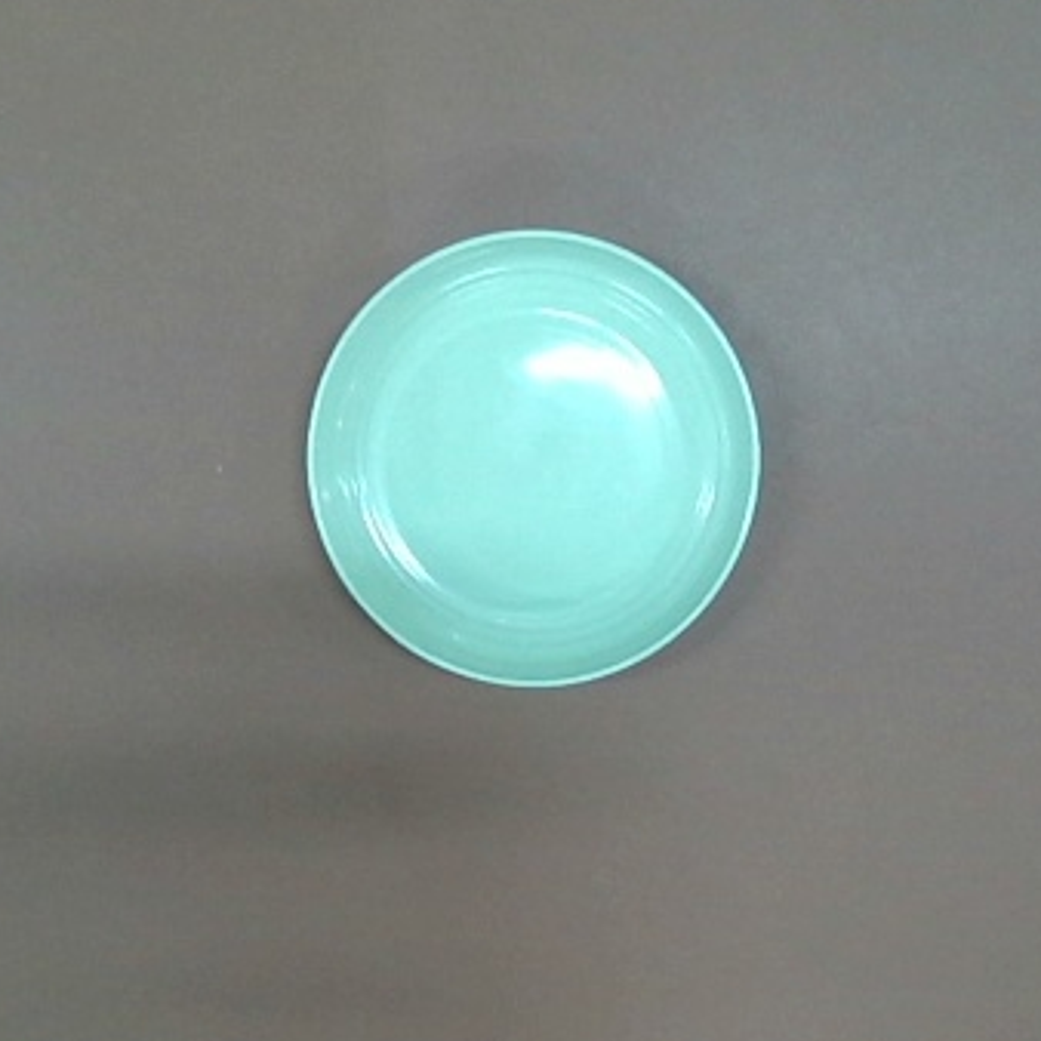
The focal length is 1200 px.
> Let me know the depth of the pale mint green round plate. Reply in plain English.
About 53.7 cm from the camera.
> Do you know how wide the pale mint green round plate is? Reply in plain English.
Looks like 19.8 cm.
